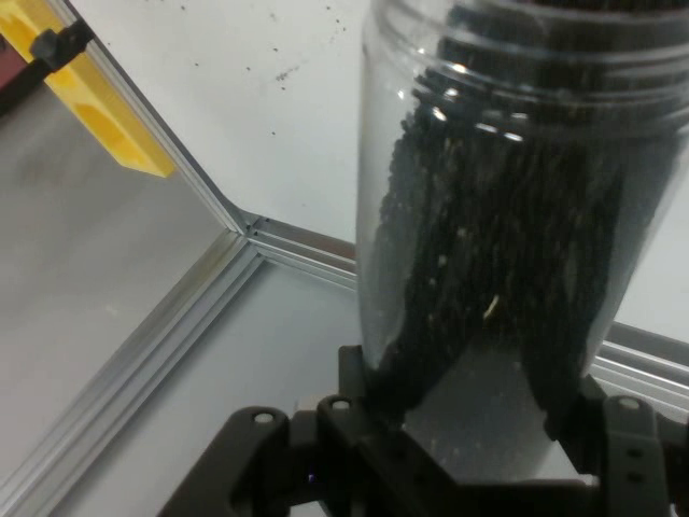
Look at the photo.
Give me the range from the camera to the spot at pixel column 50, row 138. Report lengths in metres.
Looks like 1.767 metres.
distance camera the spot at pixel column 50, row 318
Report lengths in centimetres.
Roughly 123.2 centimetres from the viewpoint.
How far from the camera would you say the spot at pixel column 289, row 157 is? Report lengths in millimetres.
620 millimetres.
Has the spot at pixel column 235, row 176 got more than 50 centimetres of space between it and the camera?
yes
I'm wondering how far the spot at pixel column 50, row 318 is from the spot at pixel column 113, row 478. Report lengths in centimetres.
I get 46.2 centimetres.
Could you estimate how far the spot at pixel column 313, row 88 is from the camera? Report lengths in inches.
19.5 inches, roughly.
